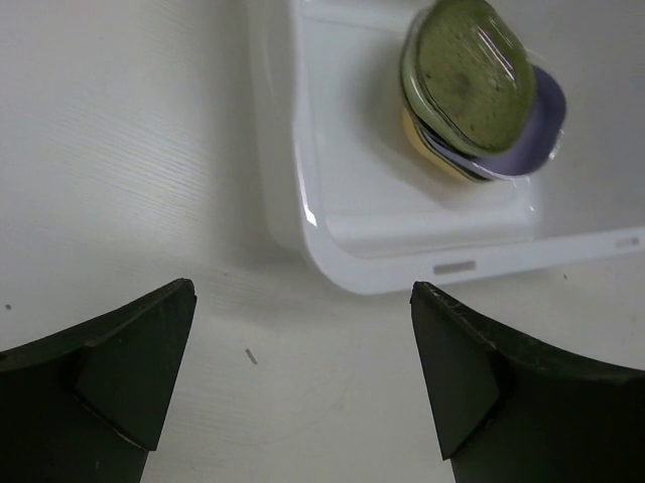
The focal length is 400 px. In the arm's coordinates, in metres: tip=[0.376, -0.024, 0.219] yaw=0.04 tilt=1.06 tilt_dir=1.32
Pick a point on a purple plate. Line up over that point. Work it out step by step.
Purple plate: at (536, 143)
Spot straight below the gripper: (198, 288)
Gap right in the image ≈ 0.318 m
Gap up in the image ≈ 0.149 m
Image right, in the arm's axes = (cos(yaw), sin(yaw)) = (cos(0.04), sin(0.04)) = (0.999, 0.040)
Image up, in the arm's axes = (-sin(yaw), cos(yaw)) = (-0.040, 0.999)
Move = gap right × image right + gap up × image up = 0.318 × (0.999, 0.040) + 0.149 × (-0.040, 0.999) = (0.312, 0.162) m
Target = tip + move = (0.376, -0.024) + (0.312, 0.162) = (0.688, 0.138) m
Distance to move = √(0.312² + 0.162²) = 0.352 m
Lined up to begin with (within 0.02 m)? 0.352 ≥ 0.02, so no
